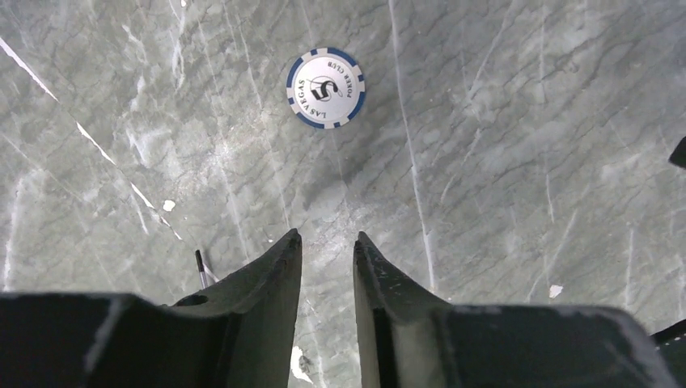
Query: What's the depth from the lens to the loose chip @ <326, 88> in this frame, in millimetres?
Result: 181
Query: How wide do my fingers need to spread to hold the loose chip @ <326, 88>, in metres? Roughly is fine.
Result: 0.04
